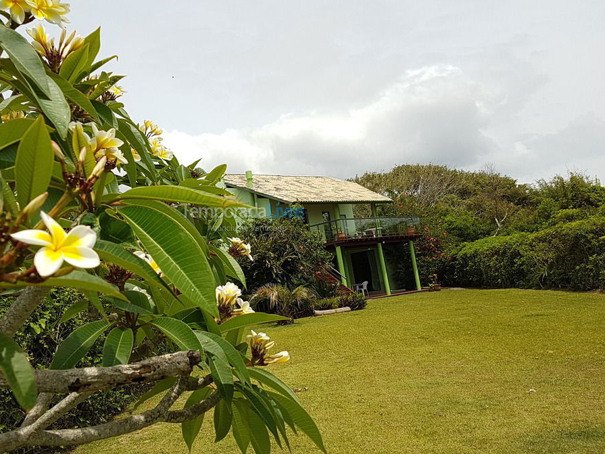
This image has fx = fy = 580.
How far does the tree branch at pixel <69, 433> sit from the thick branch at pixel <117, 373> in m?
My estimate is 0.26 metres.
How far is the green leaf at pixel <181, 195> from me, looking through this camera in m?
Maybe 1.21 metres.
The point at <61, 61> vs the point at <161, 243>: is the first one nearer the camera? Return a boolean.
False
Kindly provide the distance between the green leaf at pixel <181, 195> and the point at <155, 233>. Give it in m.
Straight line: 0.09 metres.
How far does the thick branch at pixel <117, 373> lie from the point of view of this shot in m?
Its depth is about 1.23 metres.
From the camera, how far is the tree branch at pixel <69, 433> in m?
Approximately 1.36 metres.
